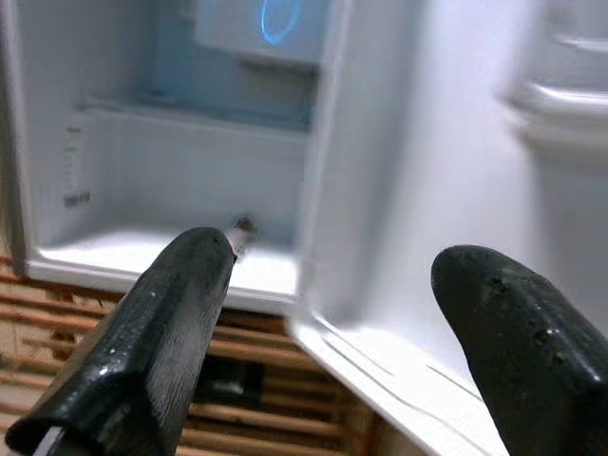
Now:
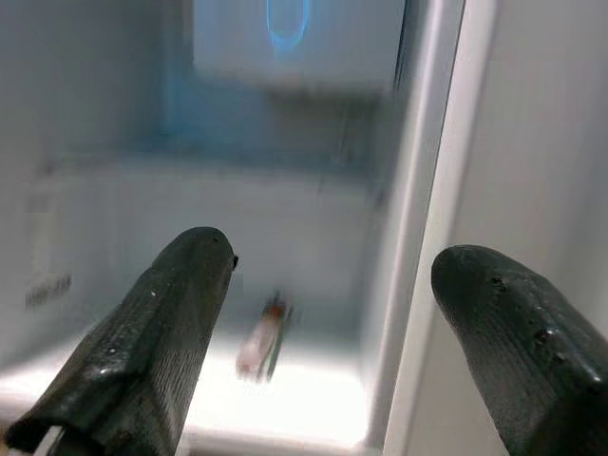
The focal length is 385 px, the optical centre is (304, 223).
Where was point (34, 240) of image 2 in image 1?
[70, 159]
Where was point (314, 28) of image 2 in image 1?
[282, 23]
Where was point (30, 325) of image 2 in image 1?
[65, 222]
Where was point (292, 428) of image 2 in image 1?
[255, 290]
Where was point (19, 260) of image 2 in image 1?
[61, 172]
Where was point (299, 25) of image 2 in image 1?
[272, 20]
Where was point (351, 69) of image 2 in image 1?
[305, 54]
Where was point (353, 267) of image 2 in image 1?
[302, 197]
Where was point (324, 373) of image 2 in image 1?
[277, 265]
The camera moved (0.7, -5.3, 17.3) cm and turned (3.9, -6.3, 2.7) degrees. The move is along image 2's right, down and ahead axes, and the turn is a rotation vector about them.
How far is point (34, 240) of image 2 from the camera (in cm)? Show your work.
Match in image 1: (70, 159)
Lens distortion: small
With the camera's turn undone = (70, 159) rotated by (-3.9, 6.3, -2.7) degrees = (124, 198)
Disparity in x = 124 − 34 = 90 px
Pixels from centre = 124 − 304 = -180 px
Depth = (focal length × move right − pixels from centre × move ahead) ÷ disparity = (385 × 0.7 − (-180) × 17.3) ÷ 90 = (269.5 − (-3114)) ÷ 90 = 3383.5 ÷ 90 = 37.6 cm
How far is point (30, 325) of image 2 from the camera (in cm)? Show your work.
Match in image 1: (65, 222)
Lens distortion: small
With the camera's turn undone = (65, 222) rotated by (-3.9, 6.3, -2.7) degrees = (120, 257)
Disparity in x = 120 − 30 = 90 px
Pixels from centre = 120 − 304 = -184 px
Depth = (focal length × move right − pixels from centre × move ahead) ÷ disparity = (385 × 0.7 − (-184) × 17.3) ÷ 90 = (269.5 − (-3183.2)) ÷ 90 = 3452.7 ÷ 90 = 38.4 cm
